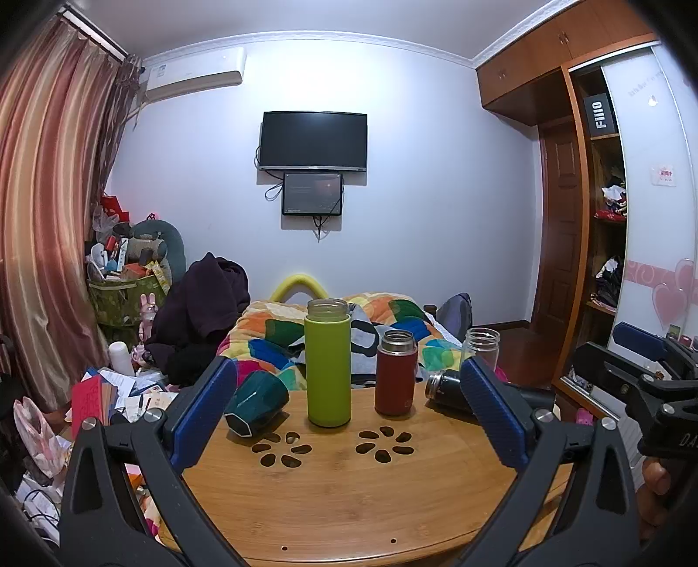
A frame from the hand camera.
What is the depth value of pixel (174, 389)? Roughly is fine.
About 0.68m.
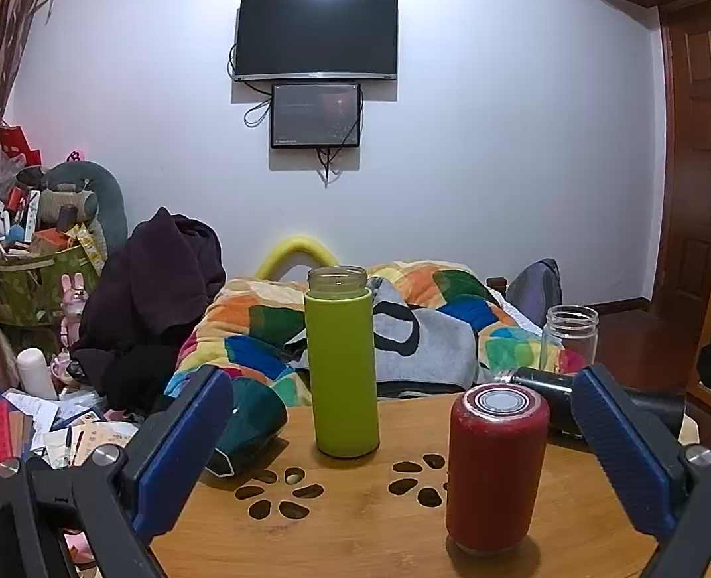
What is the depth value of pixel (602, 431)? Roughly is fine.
About 0.09m.
